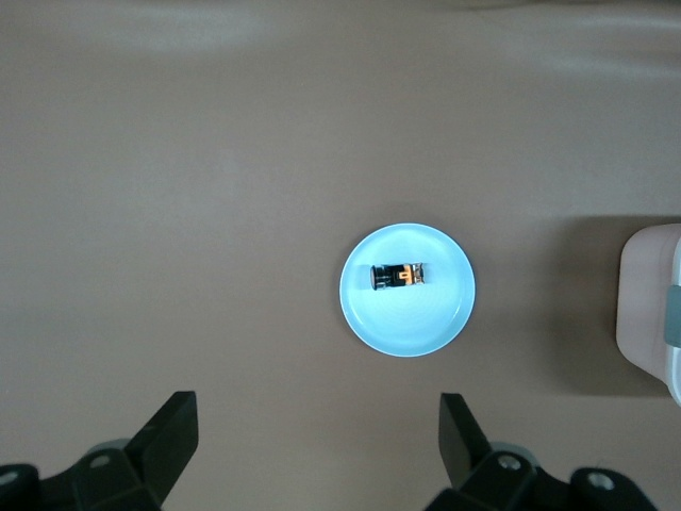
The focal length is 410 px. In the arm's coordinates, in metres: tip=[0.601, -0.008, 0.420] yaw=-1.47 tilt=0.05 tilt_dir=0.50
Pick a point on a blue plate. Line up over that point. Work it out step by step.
Blue plate: pixel (367, 320)
Where the gripper would land: (343, 293)
Error right in the image ≈ 0.034 m
Error up in the image ≈ -0.042 m
Image right, in the arm's axes = (cos(yaw), sin(yaw)) = (cos(-1.47), sin(-1.47)) = (0.101, -0.995)
Image up, in the arm's axes = (-sin(yaw), cos(yaw)) = (0.995, 0.101)
Move = error right × image right + error up × image up = 0.034 × (0.101, -0.995) + (-0.042) × (0.995, 0.101) = (-0.038, -0.038) m
Goal = tip + move = (0.601, -0.008) + (-0.038, -0.038) = (0.563, -0.046) m
Length of the move = √((-0.038)² + (-0.038)²) = 0.054 m
Already lined up (within 0.02 m)? 0.054 ≥ 0.02, so no
